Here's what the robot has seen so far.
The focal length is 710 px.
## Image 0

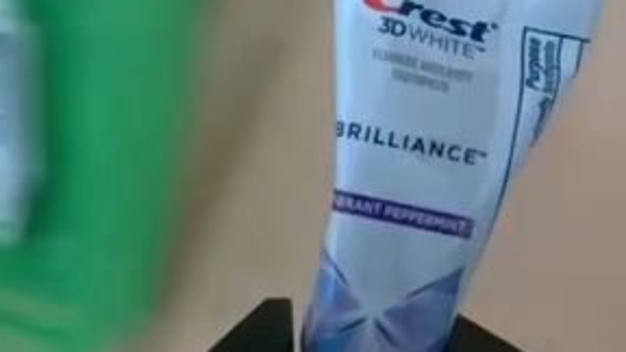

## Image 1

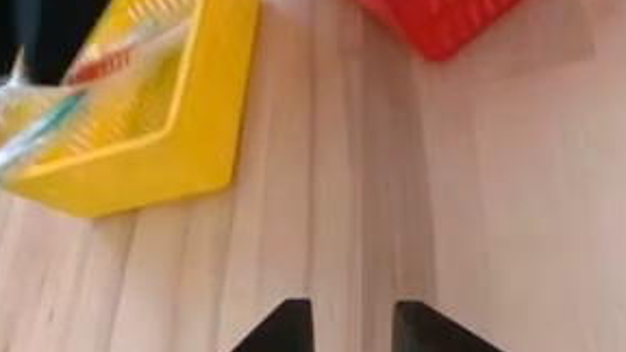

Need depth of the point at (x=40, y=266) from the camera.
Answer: Approx. 13.6 in
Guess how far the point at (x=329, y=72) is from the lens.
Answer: Approx. 12.7 in
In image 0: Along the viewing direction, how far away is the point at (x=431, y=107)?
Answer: Approx. 3.3 in
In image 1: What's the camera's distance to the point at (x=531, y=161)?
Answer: Approx. 9.8 in
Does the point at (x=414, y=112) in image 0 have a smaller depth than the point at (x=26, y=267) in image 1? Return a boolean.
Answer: True
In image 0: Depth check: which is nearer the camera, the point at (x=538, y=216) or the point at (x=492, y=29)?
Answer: The point at (x=492, y=29)
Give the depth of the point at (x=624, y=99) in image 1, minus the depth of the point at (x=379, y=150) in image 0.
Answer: 6.4 in
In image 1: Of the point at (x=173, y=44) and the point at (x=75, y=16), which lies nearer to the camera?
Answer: The point at (x=75, y=16)
